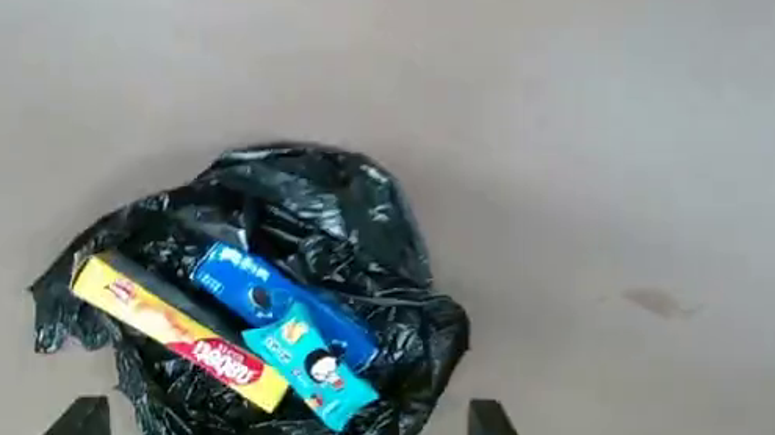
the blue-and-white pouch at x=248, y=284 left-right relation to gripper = left
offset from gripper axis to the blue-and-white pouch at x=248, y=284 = 6.6 centimeters to the left, 6.1 centimeters down
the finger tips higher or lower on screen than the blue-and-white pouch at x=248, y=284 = lower
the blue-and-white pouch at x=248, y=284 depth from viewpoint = 53.7 centimeters
